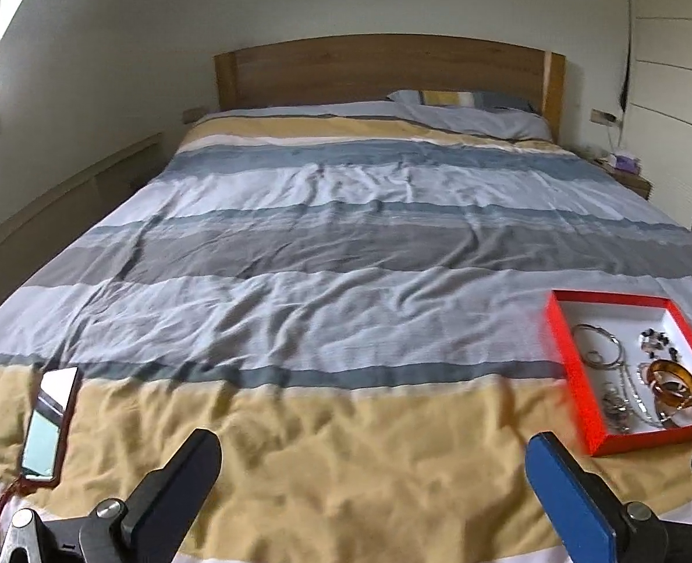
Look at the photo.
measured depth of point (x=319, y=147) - 1209 mm.
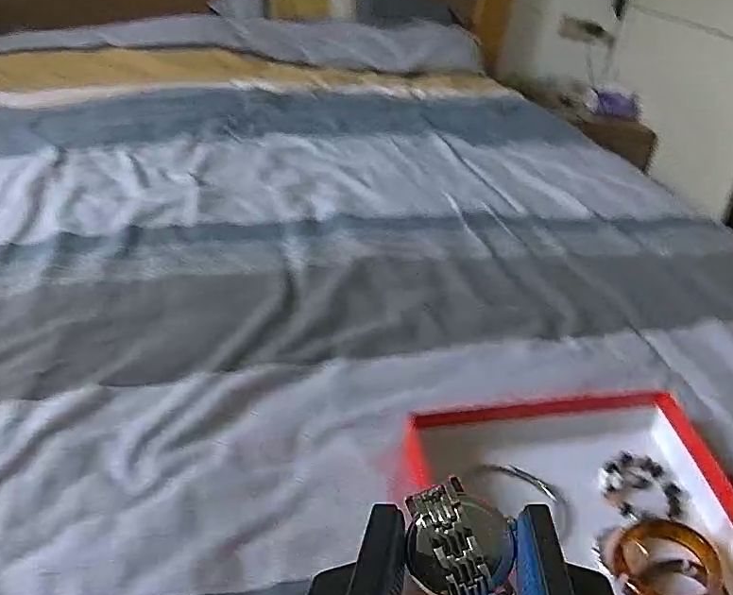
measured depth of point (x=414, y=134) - 1001 mm.
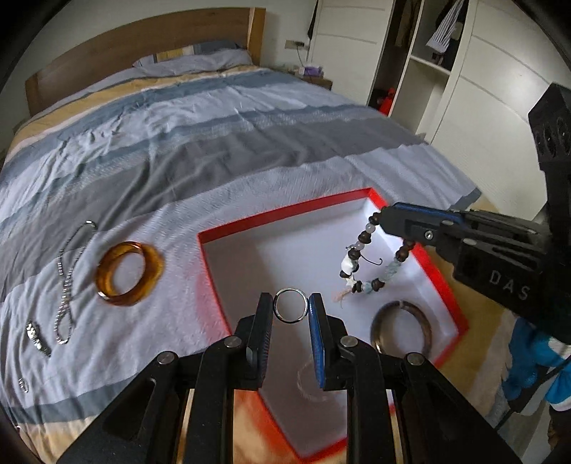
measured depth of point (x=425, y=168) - 385 mm.
